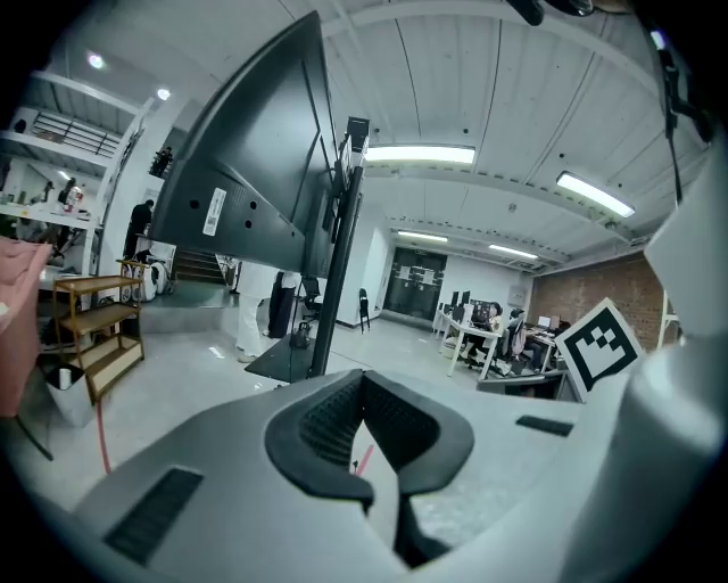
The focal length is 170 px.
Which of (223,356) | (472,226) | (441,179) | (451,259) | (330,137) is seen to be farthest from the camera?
(451,259)

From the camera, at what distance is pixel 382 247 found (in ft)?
15.123

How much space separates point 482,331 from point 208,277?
17.838 ft

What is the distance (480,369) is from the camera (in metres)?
2.614

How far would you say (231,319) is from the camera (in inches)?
82.96

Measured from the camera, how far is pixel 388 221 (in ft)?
14.878

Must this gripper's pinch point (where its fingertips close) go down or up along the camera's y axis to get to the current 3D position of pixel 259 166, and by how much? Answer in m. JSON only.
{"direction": "up", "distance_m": 0.265}

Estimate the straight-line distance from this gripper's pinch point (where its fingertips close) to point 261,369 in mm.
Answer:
663

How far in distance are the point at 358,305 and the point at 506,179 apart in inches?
140.08

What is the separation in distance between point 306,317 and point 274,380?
2.321 meters

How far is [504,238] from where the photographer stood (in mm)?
3506

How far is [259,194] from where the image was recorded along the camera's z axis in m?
0.257

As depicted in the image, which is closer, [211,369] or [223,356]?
[211,369]

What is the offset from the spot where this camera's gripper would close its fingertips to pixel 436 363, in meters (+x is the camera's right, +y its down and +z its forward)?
(1.267, 1.252, 2.582)

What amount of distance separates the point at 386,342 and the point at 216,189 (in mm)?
3521

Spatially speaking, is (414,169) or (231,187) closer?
(231,187)

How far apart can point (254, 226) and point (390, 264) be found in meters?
5.206

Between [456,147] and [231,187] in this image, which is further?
[456,147]

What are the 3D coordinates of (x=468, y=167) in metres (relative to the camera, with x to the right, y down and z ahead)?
(1.463, -1.667, 1.868)

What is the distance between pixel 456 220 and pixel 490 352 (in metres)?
2.905

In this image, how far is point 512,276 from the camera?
4.224 metres

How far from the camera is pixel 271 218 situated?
0.970 feet

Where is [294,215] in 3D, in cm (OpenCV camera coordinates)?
(-17.8, -19.0, 41.2)

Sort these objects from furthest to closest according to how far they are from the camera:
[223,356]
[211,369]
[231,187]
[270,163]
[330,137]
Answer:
[223,356] > [211,369] > [330,137] > [270,163] > [231,187]

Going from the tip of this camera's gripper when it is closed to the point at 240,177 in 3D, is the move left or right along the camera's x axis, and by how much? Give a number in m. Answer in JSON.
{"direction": "left", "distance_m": 0.191}

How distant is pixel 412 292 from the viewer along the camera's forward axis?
199.67 inches

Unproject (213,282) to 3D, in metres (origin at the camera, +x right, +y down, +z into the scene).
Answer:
(-3.536, -0.126, 3.331)
